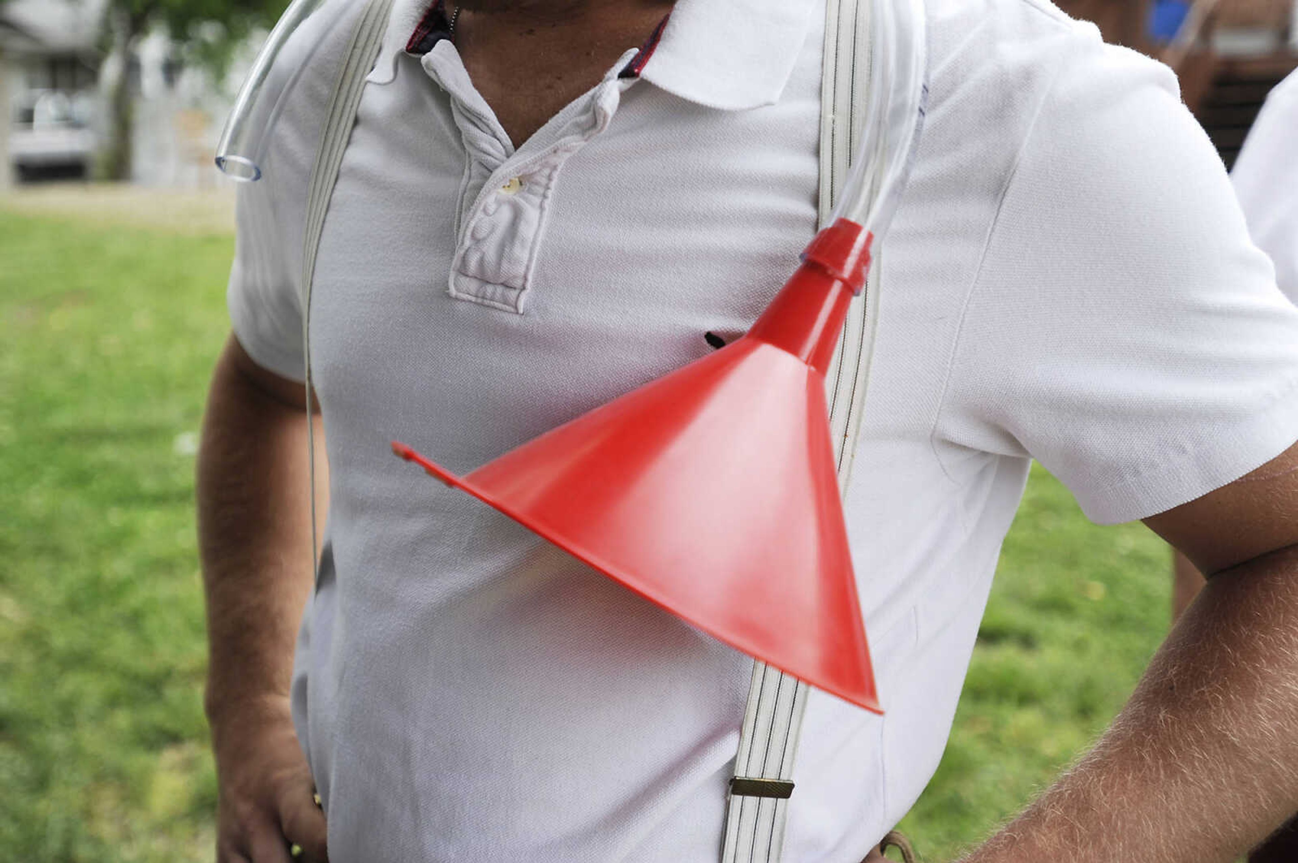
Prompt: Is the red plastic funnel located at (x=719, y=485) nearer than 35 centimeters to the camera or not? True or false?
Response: false

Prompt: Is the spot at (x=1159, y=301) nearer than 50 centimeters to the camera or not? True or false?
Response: false

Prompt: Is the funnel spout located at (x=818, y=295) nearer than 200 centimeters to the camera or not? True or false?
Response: true

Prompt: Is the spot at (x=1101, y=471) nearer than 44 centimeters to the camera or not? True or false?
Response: false

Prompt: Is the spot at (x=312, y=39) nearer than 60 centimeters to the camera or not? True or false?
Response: false

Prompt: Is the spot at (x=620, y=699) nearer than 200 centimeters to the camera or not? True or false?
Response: true

